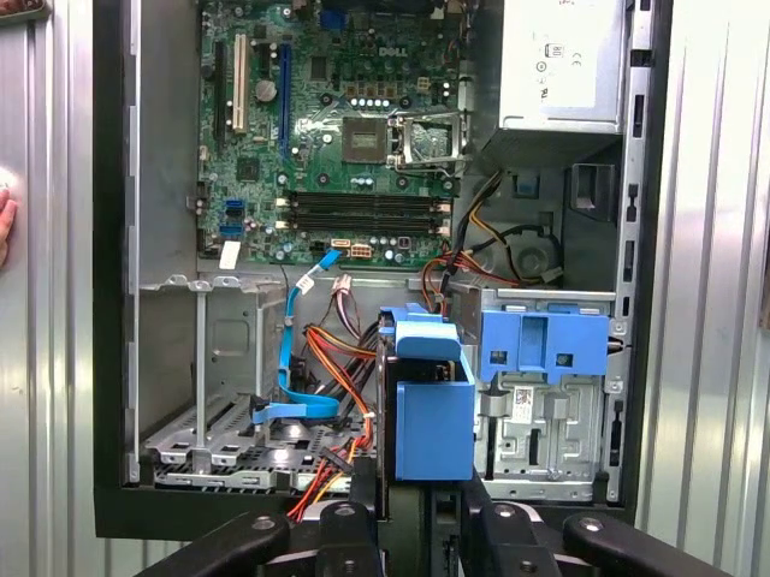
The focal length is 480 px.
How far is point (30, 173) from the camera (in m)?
0.468
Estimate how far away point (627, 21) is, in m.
0.300
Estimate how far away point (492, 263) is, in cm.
45.9
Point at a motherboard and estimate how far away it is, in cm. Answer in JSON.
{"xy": [332, 125], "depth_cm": 44.4}
